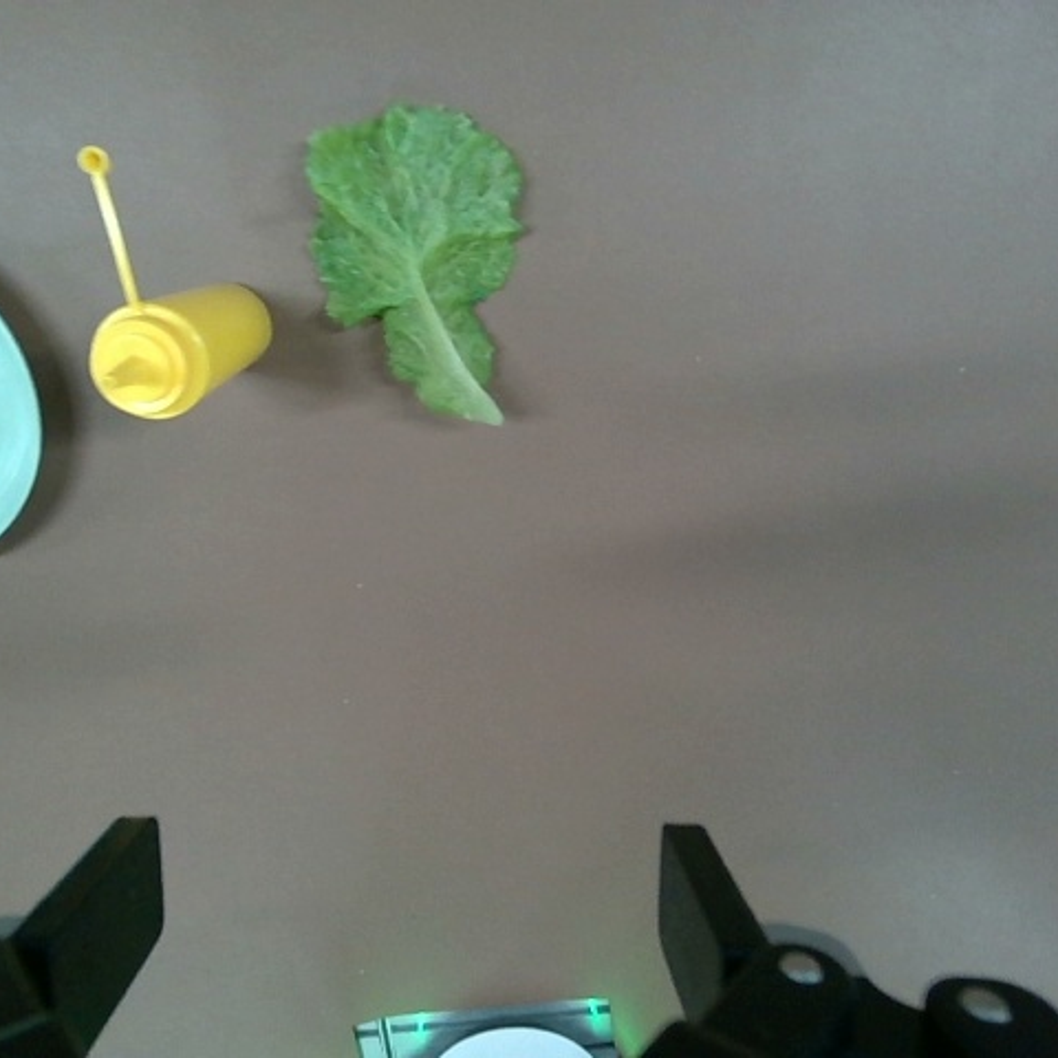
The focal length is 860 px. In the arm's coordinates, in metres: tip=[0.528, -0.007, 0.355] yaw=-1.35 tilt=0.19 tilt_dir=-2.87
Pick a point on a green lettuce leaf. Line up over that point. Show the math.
Green lettuce leaf: pixel (417, 188)
Spot straight below the gripper: (444, 453)
Gap right in the picture ≈ -0.011 m
Gap up in the picture ≈ 0.145 m
Picture right, in the arm's axes = (cos(yaw), sin(yaw)) = (cos(-1.35), sin(-1.35)) = (0.219, -0.976)
Picture up, in the arm's axes = (-sin(yaw), cos(yaw)) = (0.976, 0.219)
Move = gap right × picture right + gap up × picture up = -0.011 × (0.219, -0.976) + 0.145 × (0.976, 0.219) = (0.139, 0.042) m
New position = tip + move = (0.528, -0.007) + (0.139, 0.042) = (0.667, 0.035) m
Length of the move = √(0.139² + 0.042²) = 0.145 m
Lined up before moving (within 0.02 m)? 0.145 ≥ 0.02, so no
